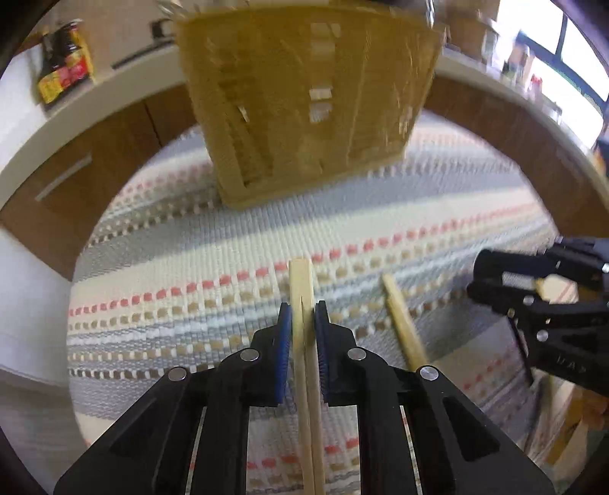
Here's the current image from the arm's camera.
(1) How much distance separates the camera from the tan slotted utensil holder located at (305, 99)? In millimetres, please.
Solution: The camera is 115 millimetres from the tan slotted utensil holder located at (305, 99).
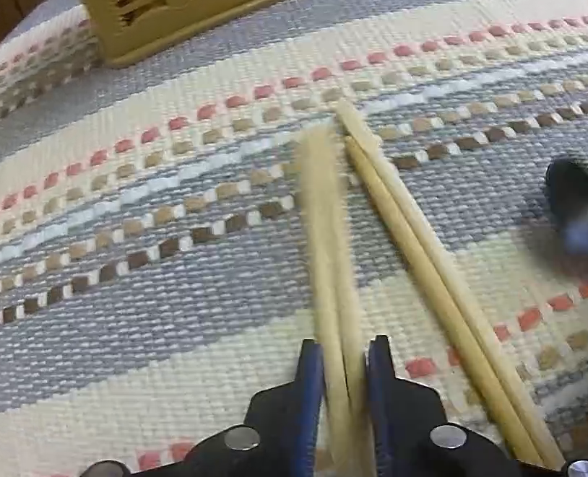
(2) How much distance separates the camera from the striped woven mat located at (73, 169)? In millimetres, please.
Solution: The camera is 178 millimetres from the striped woven mat located at (73, 169).
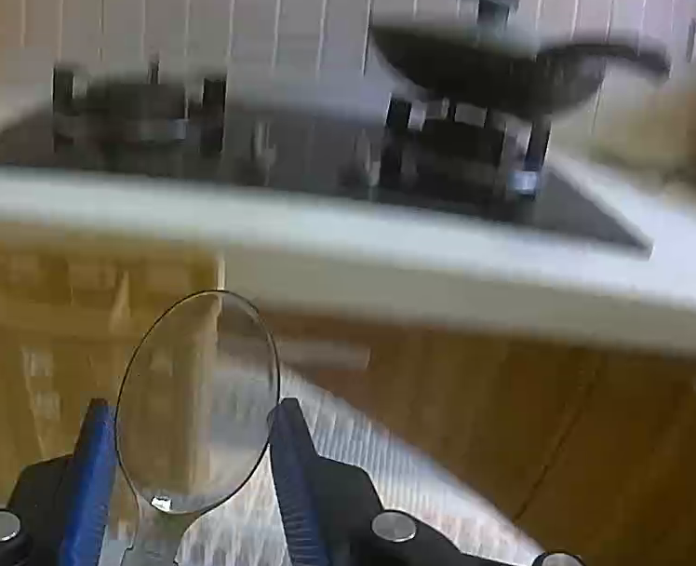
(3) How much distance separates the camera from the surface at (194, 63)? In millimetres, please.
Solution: The camera is 889 millimetres from the surface at (194, 63).
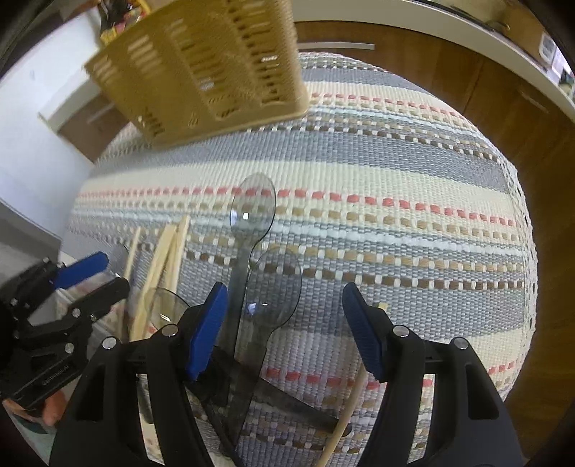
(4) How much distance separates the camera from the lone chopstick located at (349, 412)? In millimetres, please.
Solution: The camera is 103 millimetres from the lone chopstick located at (349, 412).
